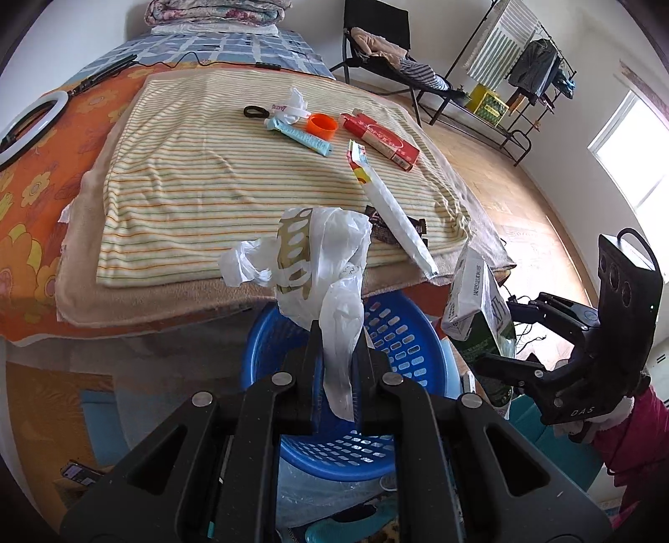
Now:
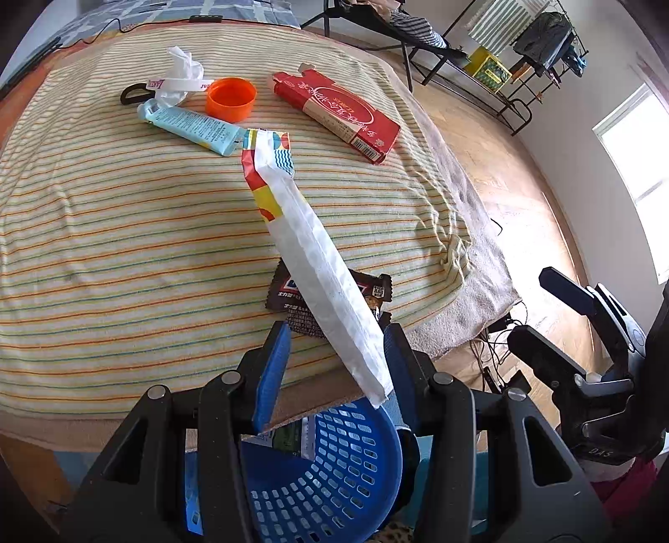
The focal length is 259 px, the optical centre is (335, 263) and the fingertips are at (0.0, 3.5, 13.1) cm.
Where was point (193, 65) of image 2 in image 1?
[303, 102]
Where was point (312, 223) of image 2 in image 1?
[385, 187]
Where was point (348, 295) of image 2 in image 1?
[407, 222]
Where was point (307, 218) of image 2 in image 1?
[382, 185]
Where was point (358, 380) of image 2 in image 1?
[417, 262]
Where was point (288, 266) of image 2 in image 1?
[374, 206]
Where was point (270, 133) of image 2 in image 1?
[356, 145]
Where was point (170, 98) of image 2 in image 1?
[289, 118]
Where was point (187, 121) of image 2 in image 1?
[301, 134]
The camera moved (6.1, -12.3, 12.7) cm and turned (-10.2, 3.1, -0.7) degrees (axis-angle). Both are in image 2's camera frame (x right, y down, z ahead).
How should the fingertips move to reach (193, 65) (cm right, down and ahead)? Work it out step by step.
Match in image 1: (303, 102)
Lens distortion: too large to triangulate
Estimated depth ≈ 14.5 cm
Right of the camera ≈ -12.1 cm
Down from the camera ≈ -16.9 cm
From the fingertips = (right, down, depth) − fingertips = (-12.1, -16.9, 14.5) − (0.0, 3.5, 13.1) = (-12.1, -20.4, 1.4) cm
Between the fingers? no
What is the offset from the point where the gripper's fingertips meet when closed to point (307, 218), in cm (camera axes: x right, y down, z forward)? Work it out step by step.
Match in image 1: (382, 185)
Lens distortion: too large to triangulate
Estimated depth ≈ 16.0 cm
Right of the camera = (x − centre x) × depth ÷ focal length = (307 − 335) × 16.0 ÷ 259 = -1.7 cm
Down from the camera = (y − centre y) × depth ÷ focal length = (218 − 263) × 16.0 ÷ 259 = -2.8 cm
From the fingertips = (right, down, depth) − fingertips = (-1.7, -2.8, 16.0) − (0.0, 3.5, 13.1) = (-1.7, -6.3, 2.9) cm
Between the fingers? no
